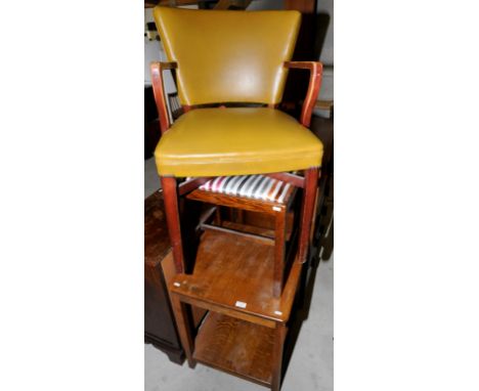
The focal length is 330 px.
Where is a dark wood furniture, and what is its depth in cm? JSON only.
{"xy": [159, 281], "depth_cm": 122.3}
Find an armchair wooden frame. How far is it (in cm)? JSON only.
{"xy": [284, 176], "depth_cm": 106.3}
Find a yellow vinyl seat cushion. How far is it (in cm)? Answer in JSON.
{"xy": [236, 144], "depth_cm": 96.1}
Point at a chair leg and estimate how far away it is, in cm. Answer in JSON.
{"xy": [173, 220], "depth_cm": 108.2}
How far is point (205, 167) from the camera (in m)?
0.96
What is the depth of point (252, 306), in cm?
115.4
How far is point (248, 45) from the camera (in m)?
1.31
